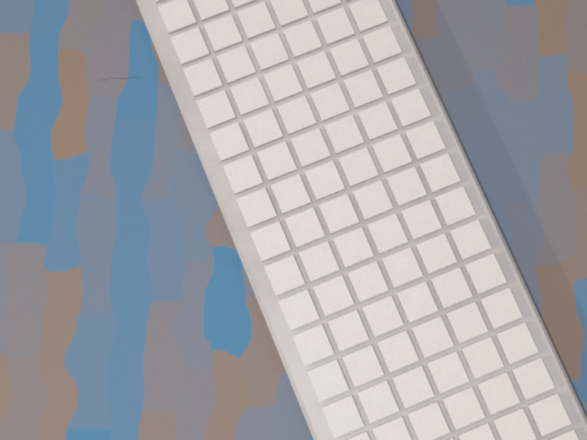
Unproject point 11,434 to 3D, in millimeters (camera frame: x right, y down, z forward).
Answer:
(-143, 109, 474)

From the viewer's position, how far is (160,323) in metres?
0.485

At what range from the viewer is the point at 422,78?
1.626 ft

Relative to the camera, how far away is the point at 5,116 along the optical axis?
505 mm

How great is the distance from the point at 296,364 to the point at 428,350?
6.7 centimetres

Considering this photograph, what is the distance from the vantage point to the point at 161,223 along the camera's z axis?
494mm

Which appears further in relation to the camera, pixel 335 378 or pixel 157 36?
pixel 157 36

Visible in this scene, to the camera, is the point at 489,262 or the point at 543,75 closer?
the point at 489,262

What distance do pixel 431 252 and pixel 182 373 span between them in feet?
0.466

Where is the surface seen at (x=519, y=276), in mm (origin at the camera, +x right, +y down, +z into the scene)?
(116, 29, 477)

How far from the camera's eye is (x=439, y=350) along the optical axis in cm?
46.6

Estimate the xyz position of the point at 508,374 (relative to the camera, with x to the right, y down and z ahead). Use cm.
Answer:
(10.8, 7.7, 46.7)

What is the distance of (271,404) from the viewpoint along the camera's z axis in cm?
47.7

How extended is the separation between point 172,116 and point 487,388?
218 millimetres

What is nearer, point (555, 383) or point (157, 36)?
point (555, 383)

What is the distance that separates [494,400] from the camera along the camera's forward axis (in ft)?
1.514

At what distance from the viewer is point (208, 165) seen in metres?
0.486

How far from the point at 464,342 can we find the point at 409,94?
0.132m

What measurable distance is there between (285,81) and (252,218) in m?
0.075

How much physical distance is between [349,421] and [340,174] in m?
0.126

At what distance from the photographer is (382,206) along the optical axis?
0.479m
